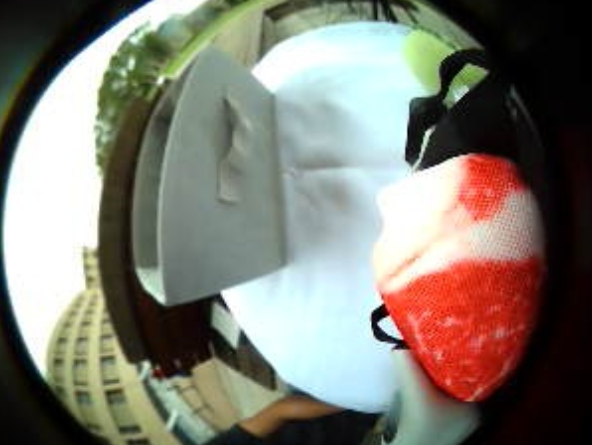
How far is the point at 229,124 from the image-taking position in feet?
0.452

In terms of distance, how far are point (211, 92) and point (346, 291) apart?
27.4 centimetres

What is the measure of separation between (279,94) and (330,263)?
289 mm

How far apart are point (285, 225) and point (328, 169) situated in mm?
93

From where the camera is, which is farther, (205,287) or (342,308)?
(342,308)

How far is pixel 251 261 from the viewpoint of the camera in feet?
0.513

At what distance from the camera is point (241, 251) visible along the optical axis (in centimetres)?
14.5

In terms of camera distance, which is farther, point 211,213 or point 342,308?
point 342,308

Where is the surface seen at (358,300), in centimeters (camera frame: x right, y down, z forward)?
(7.7, 9.2, 17.0)

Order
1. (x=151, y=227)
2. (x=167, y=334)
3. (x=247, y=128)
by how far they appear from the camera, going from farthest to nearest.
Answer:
1. (x=167, y=334)
2. (x=151, y=227)
3. (x=247, y=128)

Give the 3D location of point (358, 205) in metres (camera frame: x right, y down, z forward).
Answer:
(0.071, -0.018, 0.173)

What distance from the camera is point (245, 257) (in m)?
0.149

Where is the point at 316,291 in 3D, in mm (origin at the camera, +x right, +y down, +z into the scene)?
(30, 88, 194)

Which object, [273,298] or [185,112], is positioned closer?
[185,112]

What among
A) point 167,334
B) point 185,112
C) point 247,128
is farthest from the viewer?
point 167,334

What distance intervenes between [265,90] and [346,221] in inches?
9.94

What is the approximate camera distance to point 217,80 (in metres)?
0.120

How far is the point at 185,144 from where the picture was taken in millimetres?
92

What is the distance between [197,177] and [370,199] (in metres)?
0.173

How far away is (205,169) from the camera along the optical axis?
11.1 cm

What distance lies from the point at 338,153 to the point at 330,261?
0.429 ft

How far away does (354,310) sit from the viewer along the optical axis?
171mm

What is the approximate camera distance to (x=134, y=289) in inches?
19.47
